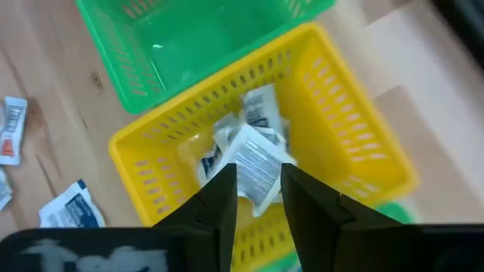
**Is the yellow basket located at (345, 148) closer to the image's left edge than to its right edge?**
No

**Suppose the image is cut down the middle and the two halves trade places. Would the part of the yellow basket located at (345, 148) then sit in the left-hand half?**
Yes

